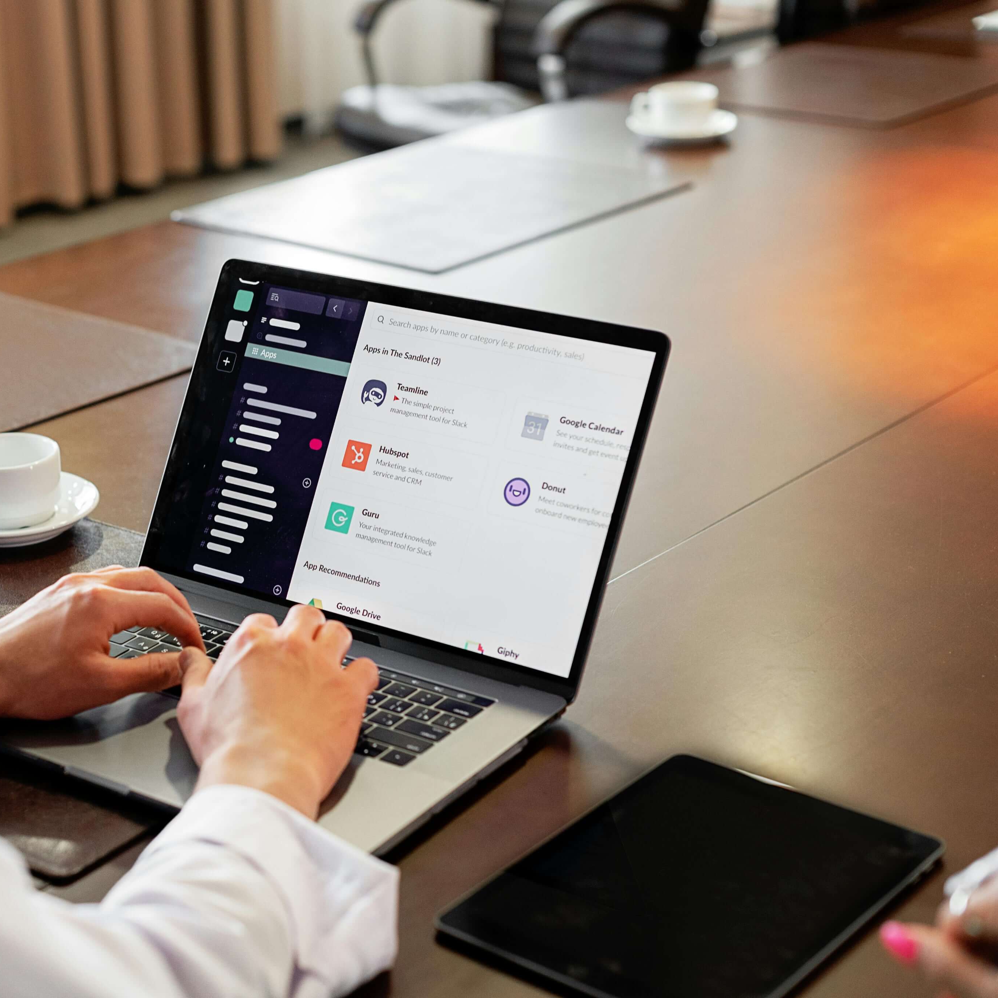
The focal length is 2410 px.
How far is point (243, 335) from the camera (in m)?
1.668
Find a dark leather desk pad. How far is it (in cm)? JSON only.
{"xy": [2, 781], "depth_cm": 147.8}
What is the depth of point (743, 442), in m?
1.973
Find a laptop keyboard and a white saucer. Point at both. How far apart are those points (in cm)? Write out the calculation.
Laptop keyboard: at (384, 713), depth ≈ 150.5 cm
White saucer: at (24, 536), depth ≈ 178.0 cm
Difference across the image ≈ 27.3 cm
Depth difference = 178.0 - 150.5 = 27.5 cm
Distance = sqrt(difference across the image^2 + depth difference^2) = sqrt(27.3^2 + 27.5^2) = 38.7 cm
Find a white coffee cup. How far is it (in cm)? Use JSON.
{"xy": [3, 480], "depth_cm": 177.3}
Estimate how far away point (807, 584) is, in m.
1.698
